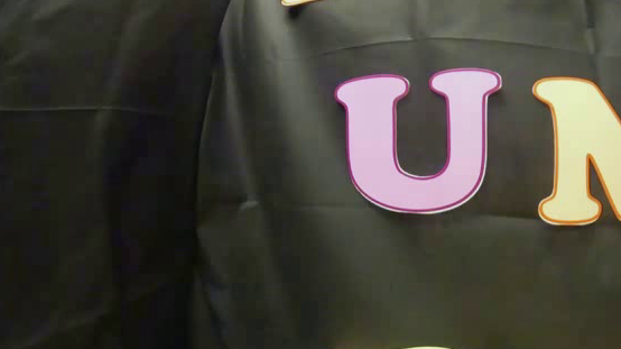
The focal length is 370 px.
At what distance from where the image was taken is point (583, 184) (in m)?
0.472

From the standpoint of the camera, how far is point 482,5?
0.582m

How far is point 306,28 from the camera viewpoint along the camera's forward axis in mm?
744

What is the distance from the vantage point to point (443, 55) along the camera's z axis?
1.980 feet

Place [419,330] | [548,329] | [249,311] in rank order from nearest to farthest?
[548,329] → [419,330] → [249,311]

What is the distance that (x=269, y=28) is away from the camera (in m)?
0.791

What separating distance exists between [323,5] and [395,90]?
1.038ft

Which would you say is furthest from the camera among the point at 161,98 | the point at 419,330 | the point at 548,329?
the point at 161,98

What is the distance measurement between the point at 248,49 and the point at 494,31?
21.27 inches

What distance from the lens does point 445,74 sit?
1.951 ft

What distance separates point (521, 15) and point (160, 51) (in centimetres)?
70.6

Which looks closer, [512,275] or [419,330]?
[512,275]

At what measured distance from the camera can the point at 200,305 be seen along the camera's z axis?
78.9 cm

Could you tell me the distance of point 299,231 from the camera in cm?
72.3

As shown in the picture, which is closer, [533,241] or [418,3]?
[533,241]

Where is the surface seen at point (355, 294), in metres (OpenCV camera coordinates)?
(0.085, 0.269, 0.662)

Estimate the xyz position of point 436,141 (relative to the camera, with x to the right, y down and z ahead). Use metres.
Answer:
(0.216, -0.071, 0.598)

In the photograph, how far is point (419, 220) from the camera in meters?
0.605

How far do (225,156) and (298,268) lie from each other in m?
0.331

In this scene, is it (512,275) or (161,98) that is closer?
(512,275)

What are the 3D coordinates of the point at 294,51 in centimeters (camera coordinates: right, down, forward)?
(-5.2, -31.2, 75.2)

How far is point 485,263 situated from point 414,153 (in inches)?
10.21

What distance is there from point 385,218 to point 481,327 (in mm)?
301
